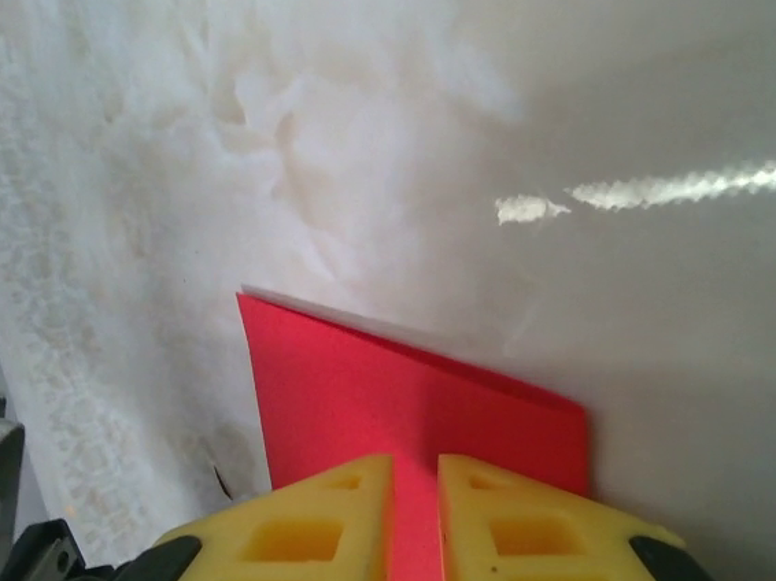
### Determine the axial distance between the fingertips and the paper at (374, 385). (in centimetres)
That'd be 1.3 centimetres.

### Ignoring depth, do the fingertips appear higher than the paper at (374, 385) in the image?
No.

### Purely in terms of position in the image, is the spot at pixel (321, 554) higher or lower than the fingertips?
The spot at pixel (321, 554) is lower in the image.

